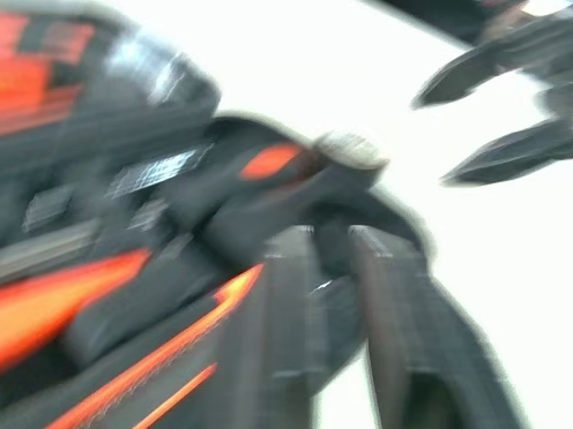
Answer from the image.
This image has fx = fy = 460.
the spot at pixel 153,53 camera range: 25.9 centimetres
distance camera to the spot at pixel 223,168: 22.6 centimetres
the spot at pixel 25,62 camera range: 20.8 centimetres
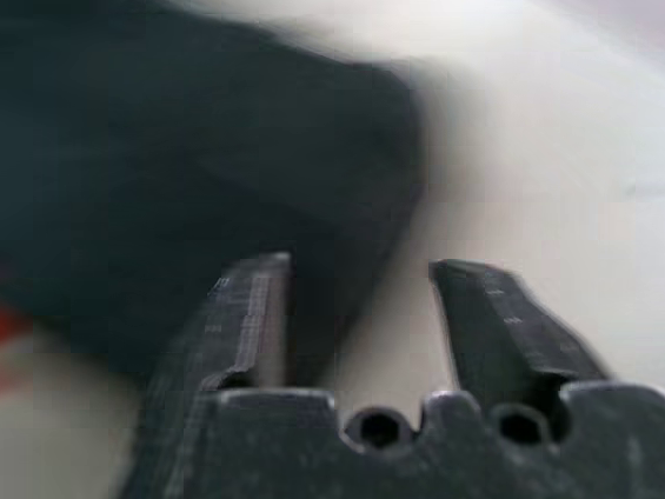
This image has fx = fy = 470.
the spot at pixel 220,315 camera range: 7.4 centimetres
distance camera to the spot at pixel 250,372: 6.4 centimetres
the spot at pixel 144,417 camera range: 6.2 centimetres
